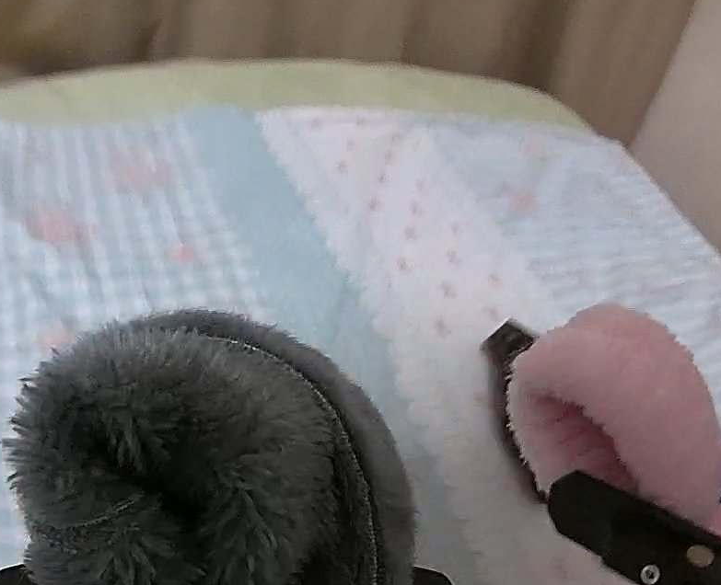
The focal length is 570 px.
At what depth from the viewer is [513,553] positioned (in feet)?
1.044

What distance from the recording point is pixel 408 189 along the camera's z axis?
55.0 centimetres

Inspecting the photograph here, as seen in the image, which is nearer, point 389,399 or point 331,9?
point 389,399

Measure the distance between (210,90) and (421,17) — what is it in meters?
0.344

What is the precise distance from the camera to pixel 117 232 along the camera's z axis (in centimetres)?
38.5

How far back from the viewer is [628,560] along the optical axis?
14.4 cm

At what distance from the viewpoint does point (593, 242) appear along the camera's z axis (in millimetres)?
624

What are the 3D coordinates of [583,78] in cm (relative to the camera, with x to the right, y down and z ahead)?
(37.9, -35.6, 83.4)

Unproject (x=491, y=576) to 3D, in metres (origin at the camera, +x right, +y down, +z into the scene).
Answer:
(0.087, 0.163, 0.303)

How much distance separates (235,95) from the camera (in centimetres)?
58.0

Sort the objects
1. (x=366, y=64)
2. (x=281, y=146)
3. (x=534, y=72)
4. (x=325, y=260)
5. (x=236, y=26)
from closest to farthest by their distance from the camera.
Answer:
(x=325, y=260)
(x=281, y=146)
(x=236, y=26)
(x=366, y=64)
(x=534, y=72)

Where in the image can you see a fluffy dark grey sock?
[215, 550]

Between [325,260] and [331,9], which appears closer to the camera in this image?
[325,260]

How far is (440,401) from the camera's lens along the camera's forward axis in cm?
38.2

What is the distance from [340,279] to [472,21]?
551 mm

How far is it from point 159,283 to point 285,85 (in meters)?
0.361

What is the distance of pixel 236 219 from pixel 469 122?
388 mm

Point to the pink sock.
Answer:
(629,403)

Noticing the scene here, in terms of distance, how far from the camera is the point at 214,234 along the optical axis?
41.6cm
